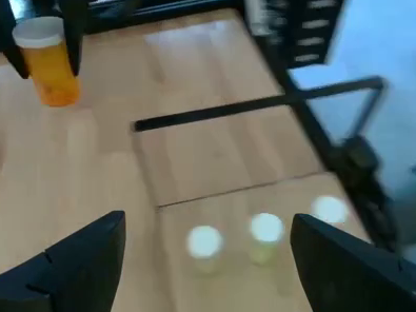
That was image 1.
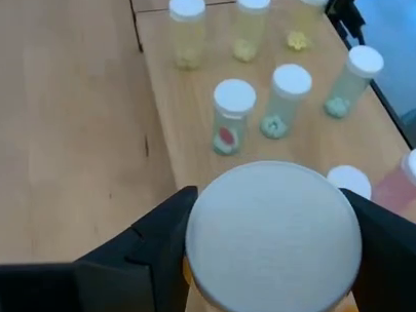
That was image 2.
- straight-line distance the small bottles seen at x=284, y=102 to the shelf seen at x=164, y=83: 115 mm
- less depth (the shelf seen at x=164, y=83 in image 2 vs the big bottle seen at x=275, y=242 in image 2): the big bottle
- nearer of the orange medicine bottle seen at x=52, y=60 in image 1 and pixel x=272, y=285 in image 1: the orange medicine bottle seen at x=52, y=60 in image 1
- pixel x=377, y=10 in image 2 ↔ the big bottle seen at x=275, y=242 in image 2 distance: 2110 mm
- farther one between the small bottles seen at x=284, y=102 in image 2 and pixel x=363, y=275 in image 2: the small bottles seen at x=284, y=102 in image 2
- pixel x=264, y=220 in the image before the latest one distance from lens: 290 mm
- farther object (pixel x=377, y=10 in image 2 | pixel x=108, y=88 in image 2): pixel x=377, y=10 in image 2
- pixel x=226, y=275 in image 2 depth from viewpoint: 80 mm
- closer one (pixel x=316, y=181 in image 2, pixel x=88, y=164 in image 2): pixel x=316, y=181 in image 2
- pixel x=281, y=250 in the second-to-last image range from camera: 339 mm
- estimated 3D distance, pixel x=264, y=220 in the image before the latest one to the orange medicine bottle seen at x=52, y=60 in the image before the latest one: 222 mm
